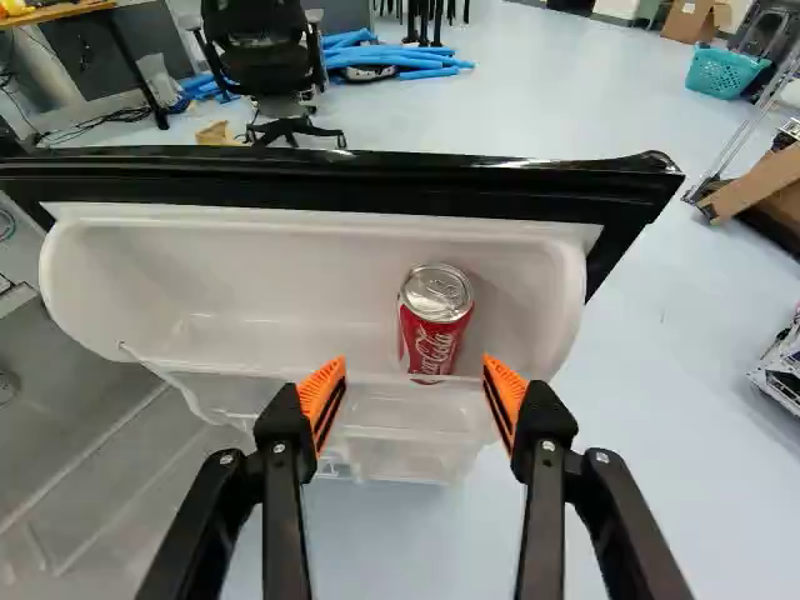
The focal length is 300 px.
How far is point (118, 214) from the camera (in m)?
0.209
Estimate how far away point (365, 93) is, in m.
2.518
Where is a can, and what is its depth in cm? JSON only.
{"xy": [434, 299], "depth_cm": 20.5}
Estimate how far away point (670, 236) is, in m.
1.420
